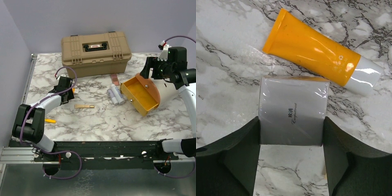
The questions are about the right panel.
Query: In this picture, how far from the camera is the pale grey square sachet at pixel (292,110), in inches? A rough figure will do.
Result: Somewhere near 5 inches.
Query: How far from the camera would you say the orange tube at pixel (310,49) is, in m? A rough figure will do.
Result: Approximately 0.15 meters.
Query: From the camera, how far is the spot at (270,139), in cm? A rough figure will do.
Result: About 14 centimeters from the camera.
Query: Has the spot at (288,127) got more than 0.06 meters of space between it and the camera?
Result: Yes.
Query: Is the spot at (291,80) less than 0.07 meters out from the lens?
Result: No.
